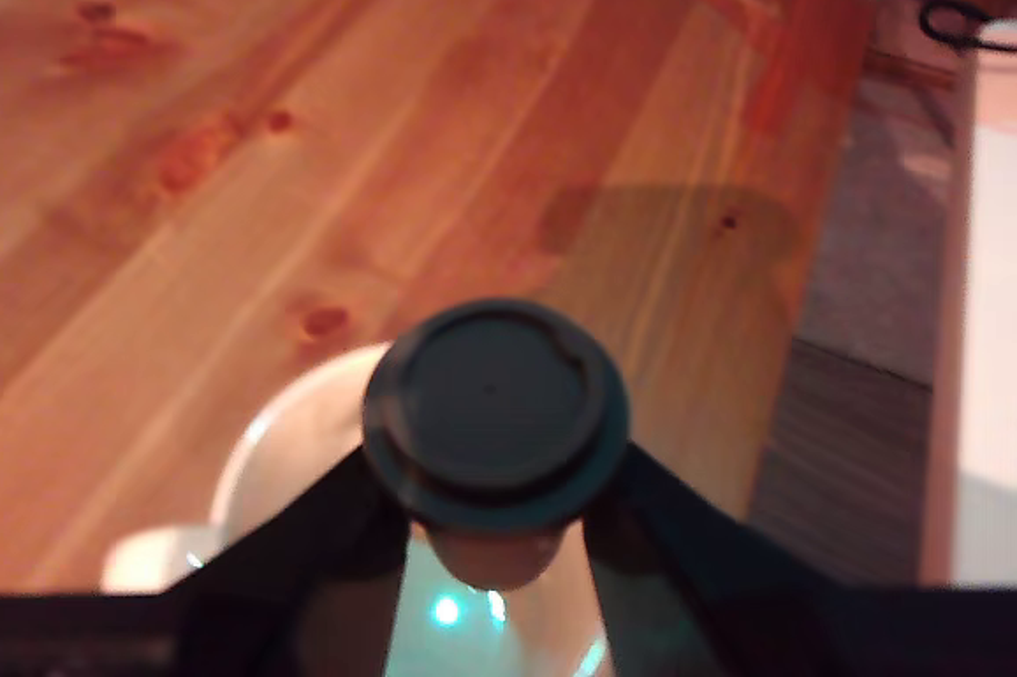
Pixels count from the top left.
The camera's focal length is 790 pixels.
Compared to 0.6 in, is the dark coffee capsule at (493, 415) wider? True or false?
true
